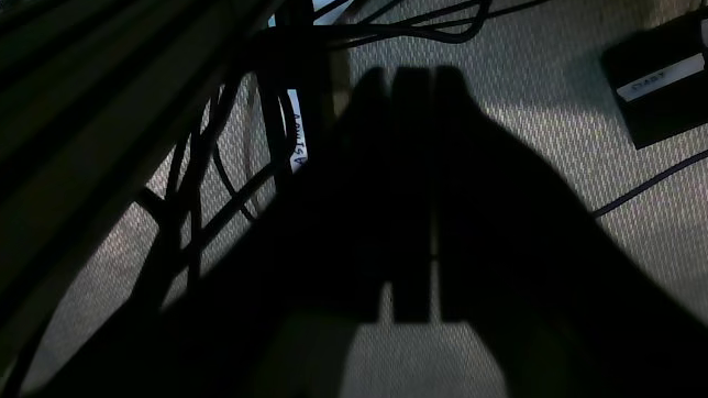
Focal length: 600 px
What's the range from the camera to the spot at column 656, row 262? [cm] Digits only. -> 70.8
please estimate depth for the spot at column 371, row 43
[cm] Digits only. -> 61.8
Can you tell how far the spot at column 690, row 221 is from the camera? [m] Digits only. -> 0.670
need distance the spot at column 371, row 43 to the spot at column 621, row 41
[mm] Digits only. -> 258
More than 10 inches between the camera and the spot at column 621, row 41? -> Yes
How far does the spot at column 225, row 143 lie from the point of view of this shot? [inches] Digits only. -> 28.1
